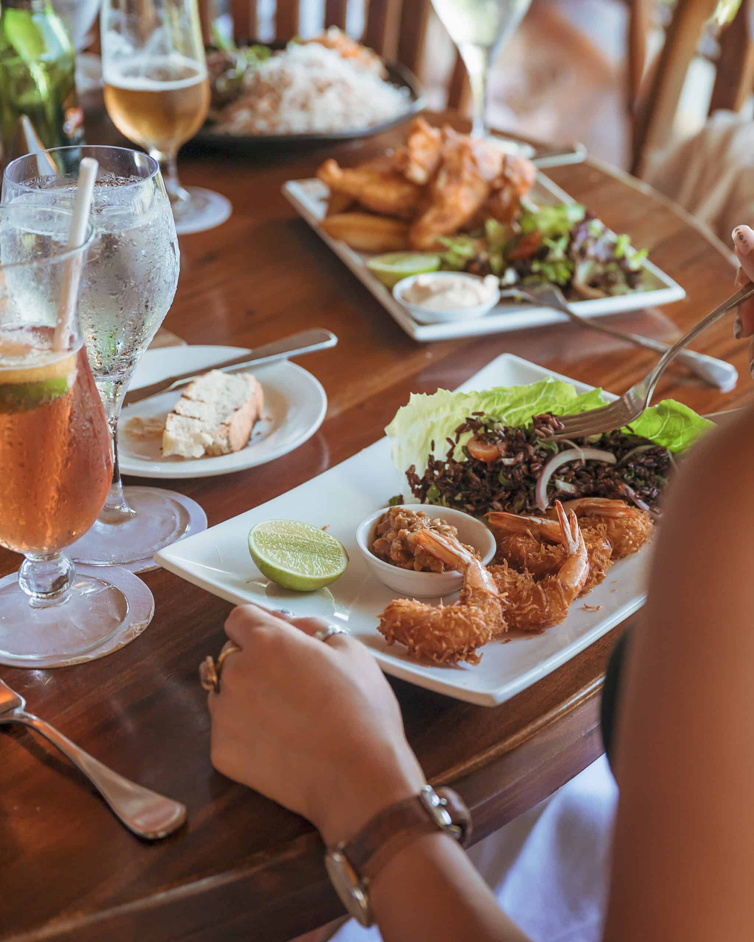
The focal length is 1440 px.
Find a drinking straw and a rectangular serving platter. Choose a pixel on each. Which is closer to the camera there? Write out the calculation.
Drinking straw: at (71, 244), depth ≈ 65.2 cm
Rectangular serving platter: at (370, 595), depth ≈ 75.7 cm
Depths: 65.2 < 75.7
Answer: drinking straw
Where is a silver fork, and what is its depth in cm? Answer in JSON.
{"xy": [685, 357], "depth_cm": 100.5}
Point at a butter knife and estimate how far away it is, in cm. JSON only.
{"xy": [246, 361], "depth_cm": 91.6}
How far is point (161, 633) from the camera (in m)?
0.728
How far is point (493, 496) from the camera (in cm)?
82.4
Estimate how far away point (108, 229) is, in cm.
71.7
